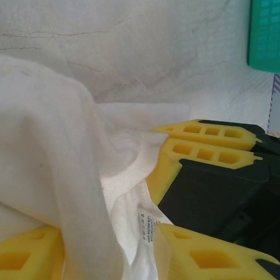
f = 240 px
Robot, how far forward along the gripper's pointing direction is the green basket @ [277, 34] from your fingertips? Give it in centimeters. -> Something like 26.5 cm.
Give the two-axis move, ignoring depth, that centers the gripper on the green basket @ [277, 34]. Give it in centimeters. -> I'd say 21.8 cm to the right and 6.9 cm up.
